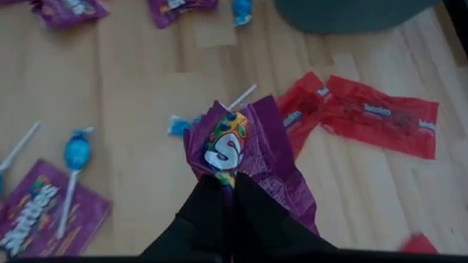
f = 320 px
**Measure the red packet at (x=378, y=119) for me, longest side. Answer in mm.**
It's about 110 mm long.

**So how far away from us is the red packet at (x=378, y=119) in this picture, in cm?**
That's 30.1 cm.

